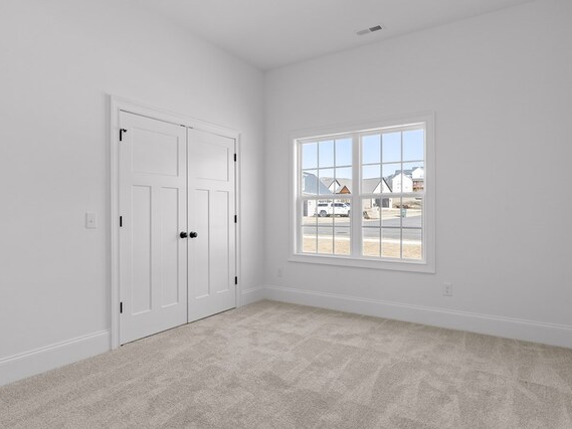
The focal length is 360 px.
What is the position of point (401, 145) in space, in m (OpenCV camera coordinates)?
(1.31, -0.79, 4.15)

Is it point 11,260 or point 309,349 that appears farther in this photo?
point 309,349

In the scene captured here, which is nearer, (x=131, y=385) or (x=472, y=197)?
(x=131, y=385)

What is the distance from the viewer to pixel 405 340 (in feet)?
11.1

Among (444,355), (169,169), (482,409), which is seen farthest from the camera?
(169,169)

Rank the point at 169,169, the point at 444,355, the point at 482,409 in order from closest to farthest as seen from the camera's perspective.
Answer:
the point at 482,409 → the point at 444,355 → the point at 169,169

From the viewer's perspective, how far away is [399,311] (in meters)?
4.04

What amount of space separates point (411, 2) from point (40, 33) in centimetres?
313

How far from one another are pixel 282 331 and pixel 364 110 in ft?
8.70

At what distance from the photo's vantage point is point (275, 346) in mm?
3210

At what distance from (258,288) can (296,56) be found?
3036 mm

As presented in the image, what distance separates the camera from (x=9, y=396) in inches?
90.8

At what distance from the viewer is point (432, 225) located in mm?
3881

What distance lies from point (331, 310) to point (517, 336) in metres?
1.88

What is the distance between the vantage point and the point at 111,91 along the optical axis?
313 cm

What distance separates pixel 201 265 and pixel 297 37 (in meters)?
2.76

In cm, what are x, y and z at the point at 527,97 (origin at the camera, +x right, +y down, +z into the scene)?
(223, -108, 341)

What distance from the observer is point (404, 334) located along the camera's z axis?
3.57m

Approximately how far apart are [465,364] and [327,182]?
2558 mm

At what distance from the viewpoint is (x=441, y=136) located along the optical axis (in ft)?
12.6

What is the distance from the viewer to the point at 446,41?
3799 mm

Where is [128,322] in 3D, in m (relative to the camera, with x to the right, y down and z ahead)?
(-1.43, 0.97, 3.26)
